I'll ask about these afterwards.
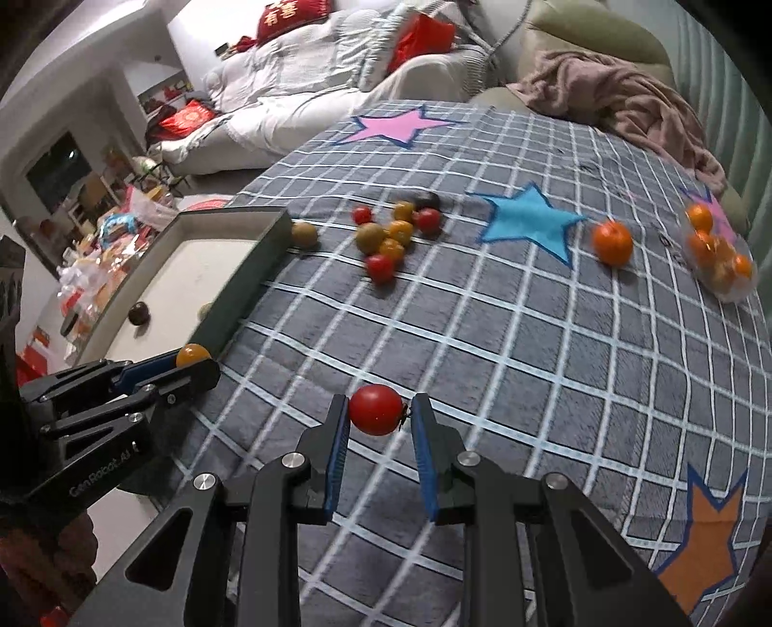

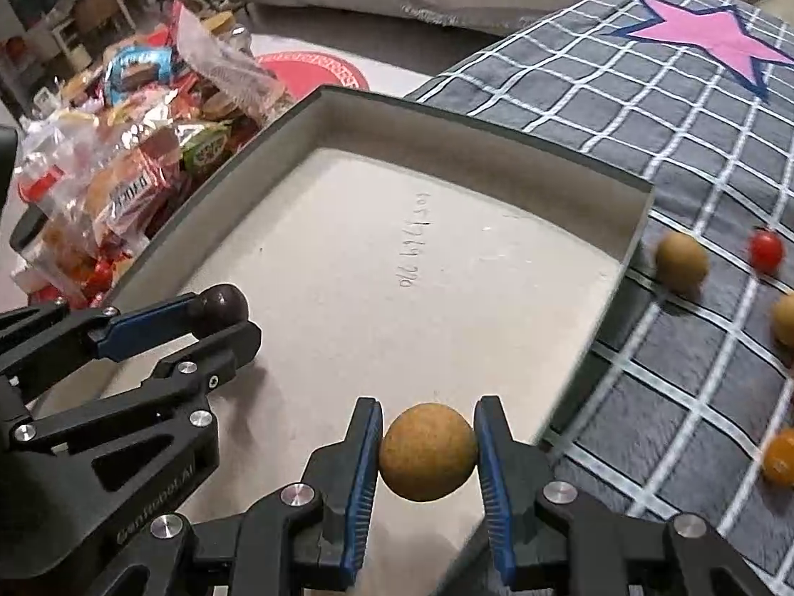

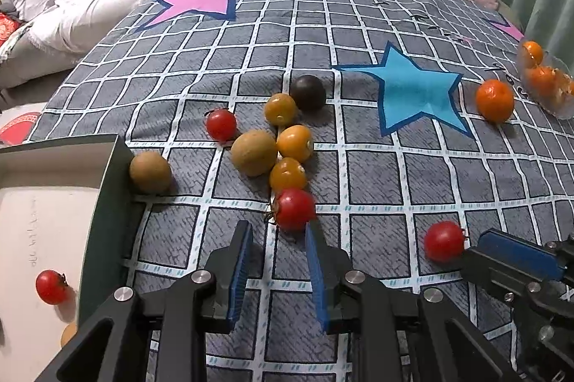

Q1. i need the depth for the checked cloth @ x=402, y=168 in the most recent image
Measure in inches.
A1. Maybe 5.9 inches.

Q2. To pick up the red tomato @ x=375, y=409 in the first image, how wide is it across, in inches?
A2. Around 0.9 inches, I'd say.

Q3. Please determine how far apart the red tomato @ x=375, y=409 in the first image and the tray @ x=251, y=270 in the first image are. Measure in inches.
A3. Just about 7.4 inches.

